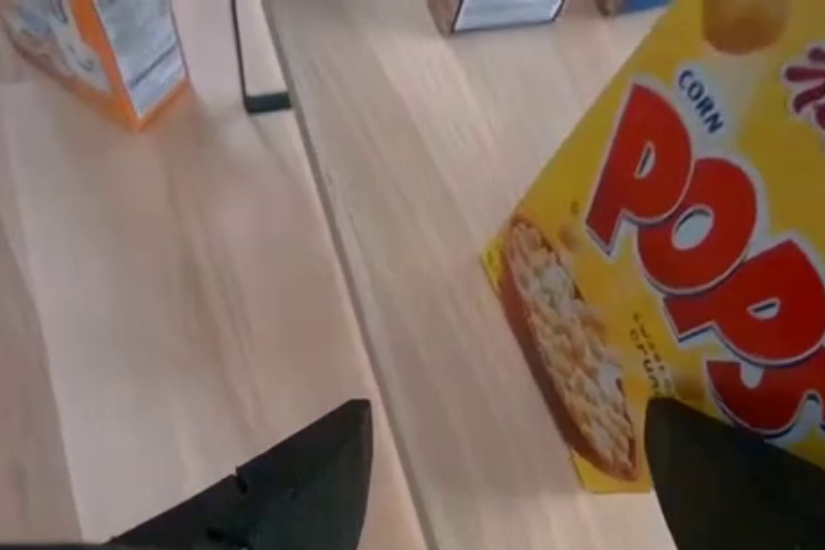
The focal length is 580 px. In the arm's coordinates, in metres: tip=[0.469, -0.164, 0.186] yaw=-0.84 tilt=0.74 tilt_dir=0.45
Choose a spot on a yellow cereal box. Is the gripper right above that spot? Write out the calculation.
Yellow cereal box: at (754, 258)
Going straight down, the gripper lands at: (461, 448)
Error right in the image ≈ 0.021 m
Error up in the image ≈ 0.017 m
Image right, in the arm's axes = (cos(yaw), sin(yaw)) = (cos(-0.84), sin(-0.84)) = (0.667, -0.745)
Image up, in the arm's axes = (-sin(yaw), cos(yaw)) = (0.745, 0.667)
Move = error right * image right + error up * image up = 0.021 * (0.667, -0.745) + 0.017 * (0.745, 0.667) = (0.027, -0.004) m
Goal = tip + move = (0.469, -0.164) + (0.027, -0.004) = (0.496, -0.168) m
Length of the move = sqrt(0.027^2 + (-0.004)^2) = 0.027 m
Lined up (within 0.02 m)? 0.027 >= 0.02, so no
